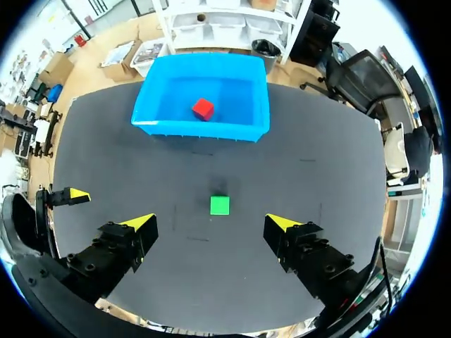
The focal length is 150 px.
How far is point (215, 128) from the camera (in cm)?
21.0
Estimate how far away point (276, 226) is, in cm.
8.8
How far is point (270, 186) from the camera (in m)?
0.258
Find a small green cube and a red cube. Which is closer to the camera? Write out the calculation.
Small green cube: pixel (220, 203), depth ≈ 22.9 cm
Red cube: pixel (204, 108), depth ≈ 25.3 cm
Comparison: 22.9 < 25.3
Answer: small green cube
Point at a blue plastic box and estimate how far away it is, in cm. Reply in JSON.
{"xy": [230, 80], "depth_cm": 29.5}
